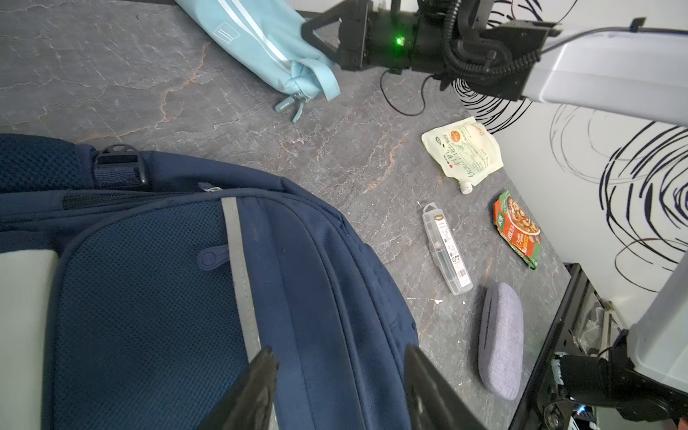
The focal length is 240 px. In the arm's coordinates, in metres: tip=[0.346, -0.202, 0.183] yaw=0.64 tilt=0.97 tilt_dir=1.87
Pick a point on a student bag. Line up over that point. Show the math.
Student bag: at (156, 298)
Going straight down, the gripper lands at: (287, 349)
Error right in the image ≈ -0.080 m
Error up in the image ≈ 0.028 m
Image right, in the arm's axes = (cos(yaw), sin(yaw)) = (cos(0.64), sin(0.64)) = (0.802, 0.597)
Image up, in the arm's axes = (-sin(yaw), cos(yaw)) = (-0.597, 0.802)
Move = error right · image right + error up · image up = -0.080 · (0.802, 0.597) + 0.028 · (-0.597, 0.802) = (-0.081, -0.025) m
Target = tip + move = (0.346, -0.202) + (-0.081, -0.025) = (0.265, -0.227) m
Length of the move = √((-0.081)² + (-0.025)²) = 0.085 m
Lined up already (within 0.02 m)? 0.085 ≥ 0.02, so no
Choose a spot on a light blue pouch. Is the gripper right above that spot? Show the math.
Light blue pouch: at (260, 49)
Going straight down, the gripper lands at: (287, 349)
Error right in the image ≈ -0.051 m
Error up in the image ≈ 0.343 m
Image right, in the arm's axes = (cos(yaw), sin(yaw)) = (cos(0.64), sin(0.64)) = (0.802, 0.597)
Image up, in the arm's axes = (-sin(yaw), cos(yaw)) = (-0.597, 0.802)
Move = error right · image right + error up · image up = -0.051 · (0.802, 0.597) + 0.343 · (-0.597, 0.802) = (-0.246, 0.245) m
Target = tip + move = (0.346, -0.202) + (-0.246, 0.245) = (0.100, 0.043) m
Length of the move = √((-0.246)² + 0.245²) = 0.347 m
Lined up (within 0.02 m)? 0.347 ≥ 0.02, so no
